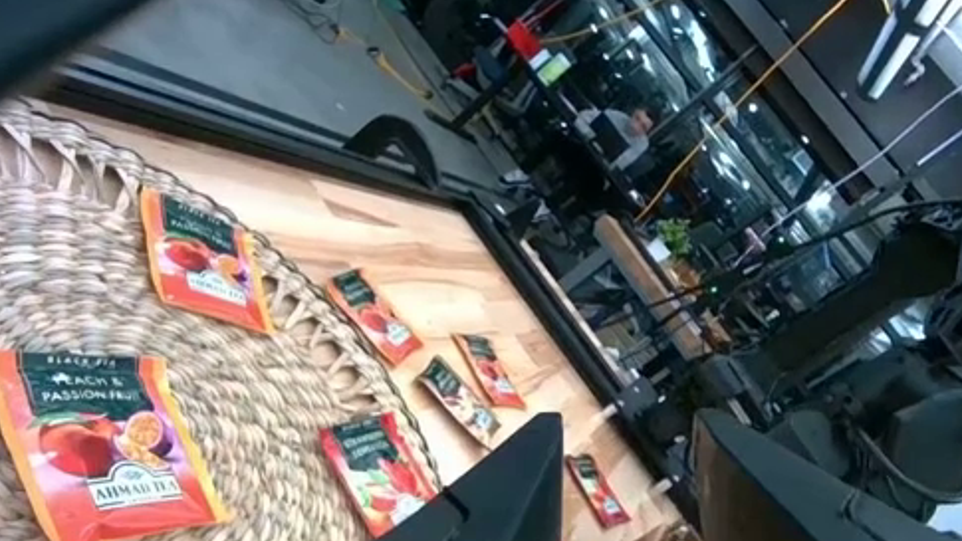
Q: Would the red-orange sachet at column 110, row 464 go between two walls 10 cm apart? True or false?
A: true
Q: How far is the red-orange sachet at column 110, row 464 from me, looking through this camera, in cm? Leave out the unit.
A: 22.0
